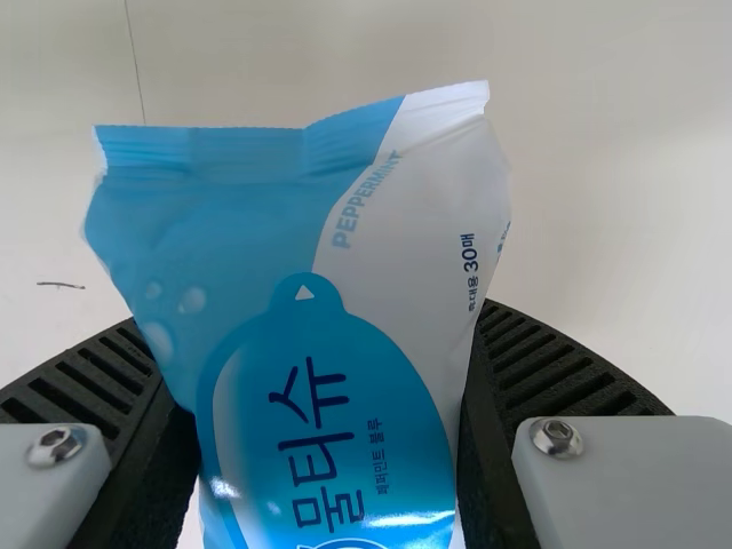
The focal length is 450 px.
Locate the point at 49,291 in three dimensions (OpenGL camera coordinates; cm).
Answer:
(-15.5, -0.8, -21.7)

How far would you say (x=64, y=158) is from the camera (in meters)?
0.204

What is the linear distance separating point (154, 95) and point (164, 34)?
2.6 cm

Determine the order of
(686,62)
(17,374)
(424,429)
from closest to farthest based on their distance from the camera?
(424,429)
(686,62)
(17,374)

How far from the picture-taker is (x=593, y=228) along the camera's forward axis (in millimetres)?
202

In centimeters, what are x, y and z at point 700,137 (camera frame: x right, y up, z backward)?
(14.5, 5.9, -19.3)

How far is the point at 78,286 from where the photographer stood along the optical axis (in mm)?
216

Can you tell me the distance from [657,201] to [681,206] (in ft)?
0.036

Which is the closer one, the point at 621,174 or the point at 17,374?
the point at 621,174

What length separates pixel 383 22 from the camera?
0.189 meters

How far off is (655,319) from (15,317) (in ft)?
1.017

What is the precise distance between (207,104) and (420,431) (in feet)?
0.577

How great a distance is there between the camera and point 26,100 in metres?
0.200

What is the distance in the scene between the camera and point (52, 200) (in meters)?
0.208

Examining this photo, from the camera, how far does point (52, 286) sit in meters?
0.216

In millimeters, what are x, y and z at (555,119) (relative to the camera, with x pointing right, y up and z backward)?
(82, 67, -194)

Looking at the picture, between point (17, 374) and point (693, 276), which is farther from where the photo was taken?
point (17, 374)

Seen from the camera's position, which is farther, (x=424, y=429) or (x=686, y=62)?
(x=686, y=62)

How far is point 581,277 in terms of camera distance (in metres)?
0.206

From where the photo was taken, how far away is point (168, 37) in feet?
0.633

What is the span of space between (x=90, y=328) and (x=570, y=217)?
0.234 metres

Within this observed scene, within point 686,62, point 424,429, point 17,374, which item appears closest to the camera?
point 424,429

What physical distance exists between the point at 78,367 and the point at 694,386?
9.92 inches
